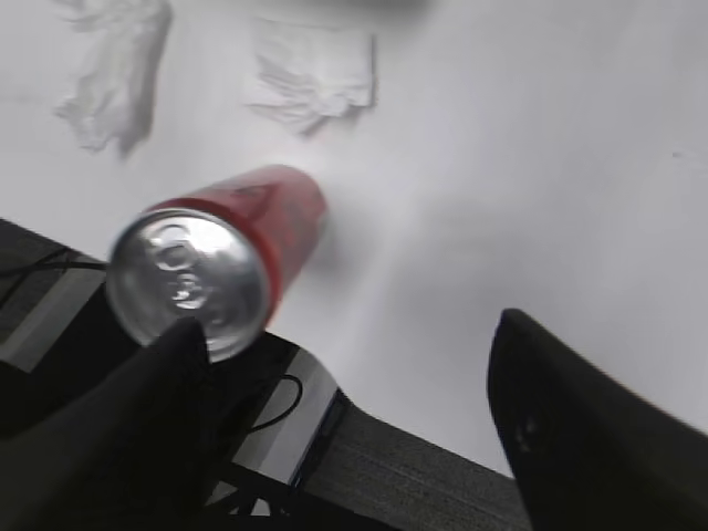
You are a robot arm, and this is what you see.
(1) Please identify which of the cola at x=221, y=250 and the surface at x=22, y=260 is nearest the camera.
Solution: The cola at x=221, y=250
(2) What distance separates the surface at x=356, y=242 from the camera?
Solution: 31.4 centimeters
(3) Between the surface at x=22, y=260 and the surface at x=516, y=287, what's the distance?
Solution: 113.6 centimeters
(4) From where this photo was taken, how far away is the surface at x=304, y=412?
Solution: 76.3 centimeters
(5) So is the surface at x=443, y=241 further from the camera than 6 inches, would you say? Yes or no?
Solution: Yes
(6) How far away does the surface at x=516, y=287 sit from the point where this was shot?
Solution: 31.0 centimeters
